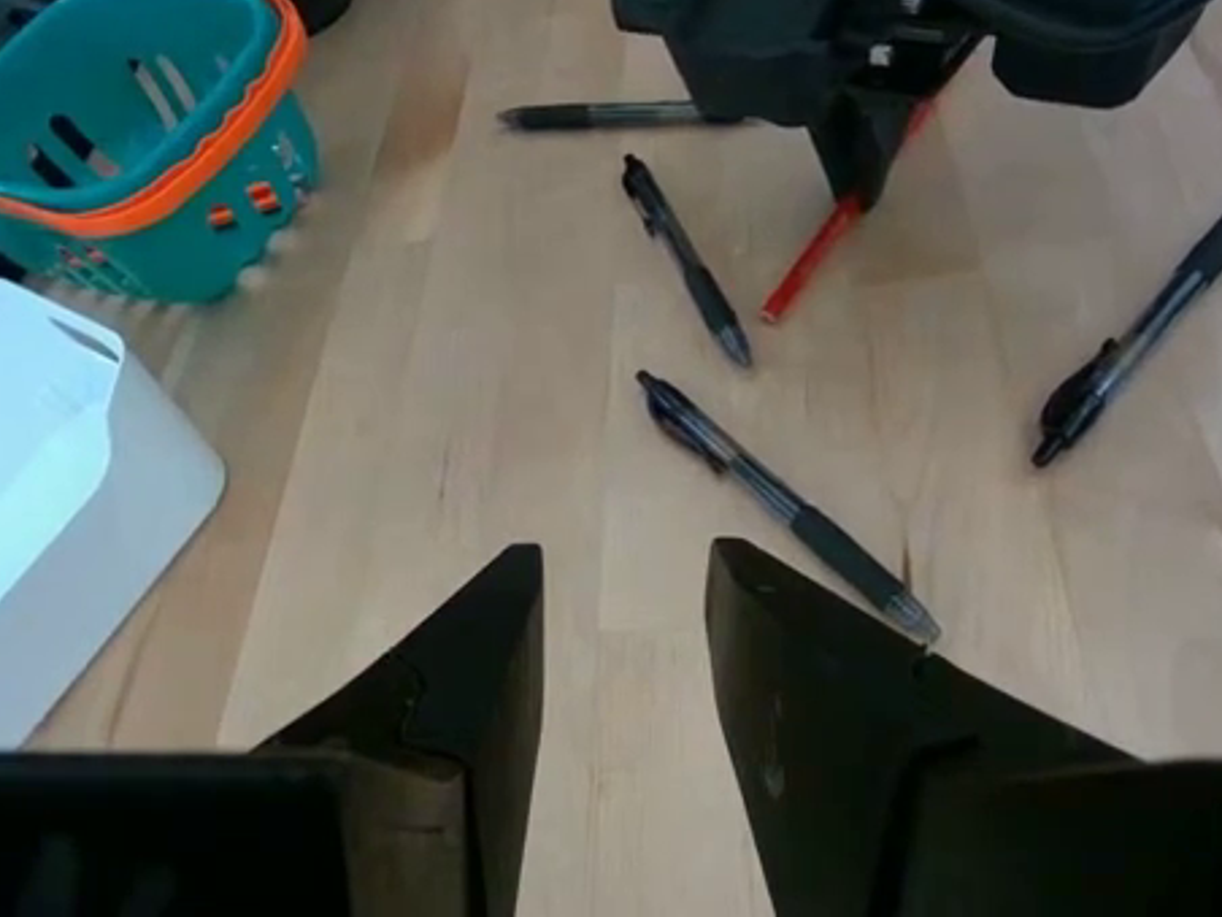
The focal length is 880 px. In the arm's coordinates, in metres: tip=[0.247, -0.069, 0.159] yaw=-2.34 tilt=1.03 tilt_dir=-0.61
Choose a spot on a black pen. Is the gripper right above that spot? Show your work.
Black pen: pixel (661, 223)
Spot straight below the gripper: (730, 880)
Offset right in the picture: about 0.008 m (measured in the arm's xy plane; from this camera angle, the point appears left of the landing spot)
Offset up in the picture: about 0.259 m
Picture right, in the arm's axes = (cos(yaw), sin(yaw)) = (cos(-2.34), sin(-2.34)) = (-0.696, -0.718)
Picture up, in the arm's axes = (-sin(yaw), cos(yaw)) = (0.718, -0.696)
Move = offset right * picture right + offset up * picture up = 0.008 * (-0.696, -0.718) + 0.259 * (0.718, -0.696) = (0.180, -0.186) m
Target = tip + move = (0.247, -0.069) + (0.180, -0.186) = (0.427, -0.255) m
Length of the move = sqrt(0.180^2 + (-0.186)^2) = 0.259 m
Lined up (within 0.02 m)? 0.259 >= 0.02, so no
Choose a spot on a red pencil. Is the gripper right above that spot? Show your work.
Red pencil: pixel (847, 212)
Spot straight below the gripper: (730, 880)
Offset right in the picture: about 0.083 m
Offset up in the picture: about 0.241 m
Picture right, in the arm's axes = (cos(yaw), sin(yaw)) = (cos(-2.34), sin(-2.34)) = (-0.696, -0.718)
Picture up, in the arm's axes = (-sin(yaw), cos(yaw)) = (0.718, -0.696)
Move = offset right * picture right + offset up * picture up = 0.083 * (-0.696, -0.718) + 0.241 * (0.718, -0.696) = (0.115, -0.227) m
Target = tip + move = (0.247, -0.069) + (0.115, -0.227) = (0.362, -0.296) m
Length of the move = sqrt(0.115^2 + (-0.227)^2) = 0.254 m
Lined up (within 0.02 m)? 0.254 >= 0.02, so no
